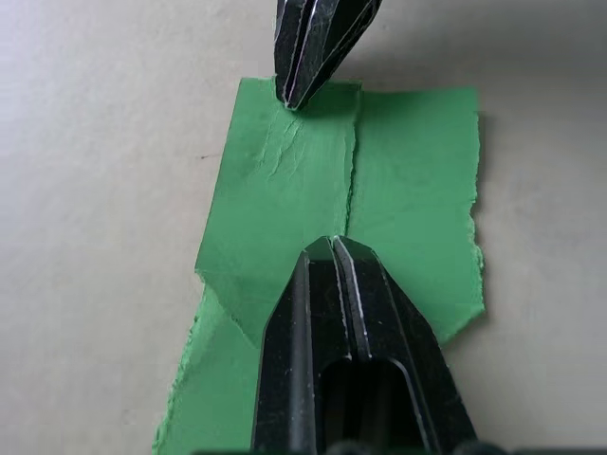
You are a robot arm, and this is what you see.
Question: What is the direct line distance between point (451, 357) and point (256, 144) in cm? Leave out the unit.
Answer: 8.5

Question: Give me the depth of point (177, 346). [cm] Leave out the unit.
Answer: 9.4

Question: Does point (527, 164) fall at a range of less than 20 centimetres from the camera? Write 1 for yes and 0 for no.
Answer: 1

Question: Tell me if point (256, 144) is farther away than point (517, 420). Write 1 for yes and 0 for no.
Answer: 1

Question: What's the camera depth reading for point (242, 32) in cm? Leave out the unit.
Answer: 15.0

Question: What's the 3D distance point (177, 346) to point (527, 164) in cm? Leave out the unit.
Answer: 12.2

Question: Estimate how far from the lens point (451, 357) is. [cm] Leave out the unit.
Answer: 9.4

